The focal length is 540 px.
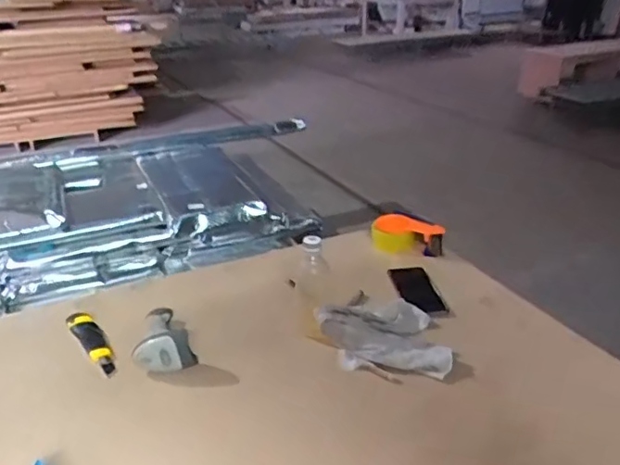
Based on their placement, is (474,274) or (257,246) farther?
(257,246)

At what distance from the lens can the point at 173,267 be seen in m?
2.245

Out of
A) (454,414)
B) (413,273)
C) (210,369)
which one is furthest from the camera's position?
(413,273)

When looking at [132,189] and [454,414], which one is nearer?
[454,414]

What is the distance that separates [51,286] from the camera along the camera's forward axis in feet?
6.520

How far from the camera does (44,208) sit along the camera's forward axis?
1979mm

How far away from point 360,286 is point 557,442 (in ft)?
1.463

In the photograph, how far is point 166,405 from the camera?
799 mm

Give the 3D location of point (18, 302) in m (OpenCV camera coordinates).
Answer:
(-1.032, 0.248, 1.928)

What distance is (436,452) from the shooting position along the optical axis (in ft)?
2.327

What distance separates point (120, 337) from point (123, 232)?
1237 mm

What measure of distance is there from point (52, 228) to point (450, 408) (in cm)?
165.2

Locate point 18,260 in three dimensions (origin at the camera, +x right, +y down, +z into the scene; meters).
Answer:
(-1.039, 0.101, 1.947)

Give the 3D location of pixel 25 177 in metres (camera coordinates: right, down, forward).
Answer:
(-1.144, -0.222, 2.191)

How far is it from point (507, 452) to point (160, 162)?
2.347 m

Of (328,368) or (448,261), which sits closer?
(328,368)

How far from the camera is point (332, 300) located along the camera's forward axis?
1.076 meters

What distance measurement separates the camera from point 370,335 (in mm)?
895

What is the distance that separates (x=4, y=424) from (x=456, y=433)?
24.46 inches

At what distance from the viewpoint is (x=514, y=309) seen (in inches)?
37.33

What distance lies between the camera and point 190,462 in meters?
0.698

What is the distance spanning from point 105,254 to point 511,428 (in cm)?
170.3

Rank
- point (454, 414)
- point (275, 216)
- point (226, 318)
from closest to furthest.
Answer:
point (454, 414) → point (226, 318) → point (275, 216)
